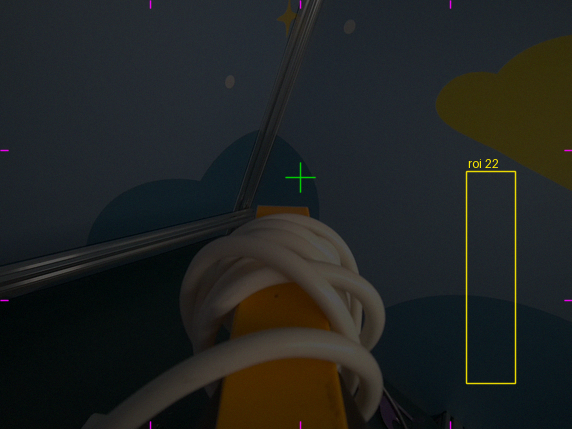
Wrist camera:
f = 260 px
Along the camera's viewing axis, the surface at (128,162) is 466 millimeters out.
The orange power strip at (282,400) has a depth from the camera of 68 millimeters.
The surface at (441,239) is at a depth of 536 millimeters.
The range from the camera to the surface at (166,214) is 599 millimeters.
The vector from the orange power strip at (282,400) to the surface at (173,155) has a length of 542 millimeters.
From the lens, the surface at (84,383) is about 362 millimeters away.
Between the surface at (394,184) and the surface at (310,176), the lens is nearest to the surface at (394,184).
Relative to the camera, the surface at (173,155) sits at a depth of 533 millimeters.
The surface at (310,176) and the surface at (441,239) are 310 millimeters apart.
